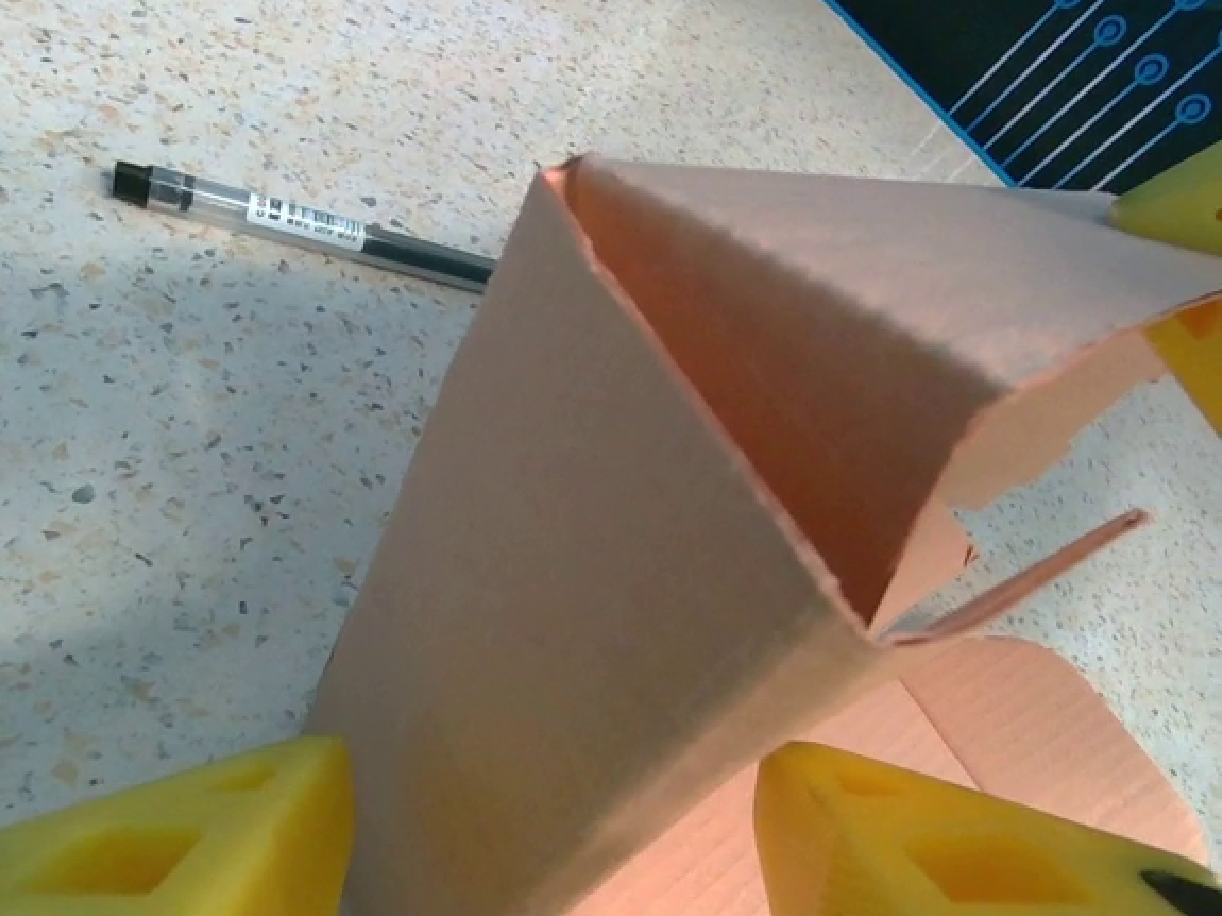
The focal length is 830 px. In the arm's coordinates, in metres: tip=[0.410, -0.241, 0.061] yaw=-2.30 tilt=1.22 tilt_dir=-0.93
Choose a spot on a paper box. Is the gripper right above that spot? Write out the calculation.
Paper box: at (727, 383)
Going straight down, the gripper lands at: (553, 781)
Offset right in the image ≈ -0.014 m, ignoring height (the point only appears right of the landing spot because of the viewpoint)
Offset up in the image ≈ 0.009 m
Image right, in the arm's axes = (cos(yaw), sin(yaw)) = (cos(-2.30), sin(-2.30)) = (-0.666, -0.746)
Image up, in the arm's axes = (-sin(yaw), cos(yaw)) = (0.746, -0.666)
Move = offset right * image right + offset up * image up = -0.014 * (-0.666, -0.746) + 0.009 * (0.746, -0.666) = (0.016, 0.004) m
Goal = tip + move = (0.410, -0.241) + (0.016, 0.004) = (0.426, -0.237) m
Distance to move = sqrt(0.016^2 + 0.004^2) = 0.016 m
Lined up (within 0.02 m)? 0.016 < 0.02, so yes
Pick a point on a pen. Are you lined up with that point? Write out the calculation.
Pen: at (162, 190)
Going straight down, the gripper lands at: (553, 781)
Offset right in the image ≈ -0.073 m
Offset up in the image ≈ 0.120 m
Image right, in the arm's axes = (cos(yaw), sin(yaw)) = (cos(-2.30), sin(-2.30)) = (-0.666, -0.746)
Image up, in the arm's axes = (-sin(yaw), cos(yaw)) = (0.746, -0.666)
Move = offset right * image right + offset up * image up = -0.073 * (-0.666, -0.746) + 0.120 * (0.746, -0.666) = (0.138, -0.025) m
Goal = tip + move = (0.410, -0.241) + (0.138, -0.025) = (0.548, -0.266) m
Distance to move = sqrt(0.138^2 + (-0.025)^2) = 0.140 m
Lined up (within 0.02 m)? 0.140 >= 0.02, so no
